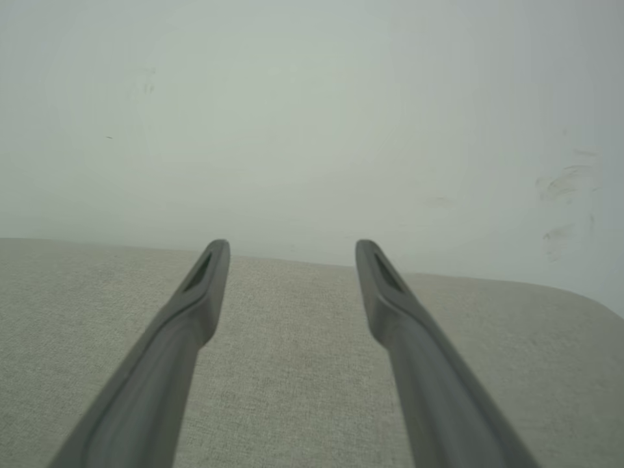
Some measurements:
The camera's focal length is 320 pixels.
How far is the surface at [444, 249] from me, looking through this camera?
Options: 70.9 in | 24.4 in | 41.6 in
24.4 in
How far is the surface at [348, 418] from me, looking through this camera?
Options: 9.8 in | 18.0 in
9.8 in
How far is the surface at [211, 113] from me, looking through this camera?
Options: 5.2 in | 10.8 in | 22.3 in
22.3 in
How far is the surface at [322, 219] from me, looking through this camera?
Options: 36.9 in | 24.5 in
24.5 in
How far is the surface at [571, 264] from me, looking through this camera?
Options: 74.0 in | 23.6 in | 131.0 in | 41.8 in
23.6 in
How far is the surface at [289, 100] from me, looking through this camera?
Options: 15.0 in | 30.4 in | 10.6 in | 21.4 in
21.4 in
